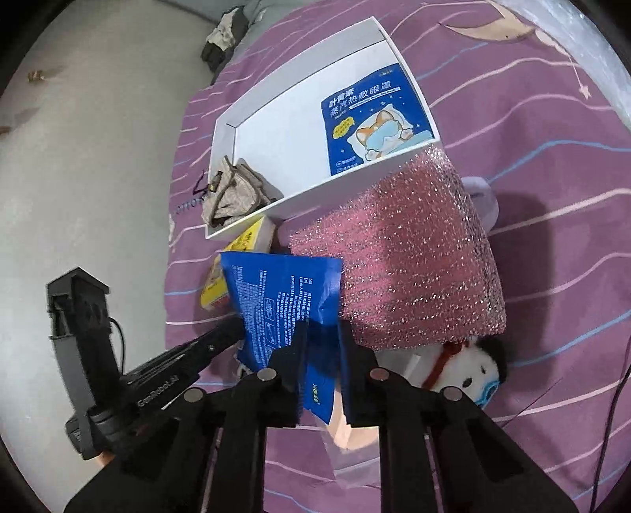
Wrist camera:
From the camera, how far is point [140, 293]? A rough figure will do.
roughly 43 centimeters
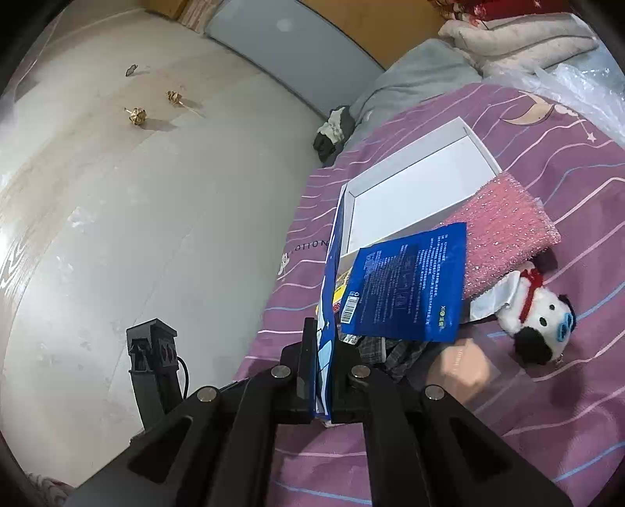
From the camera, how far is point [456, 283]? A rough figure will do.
roughly 14 centimeters
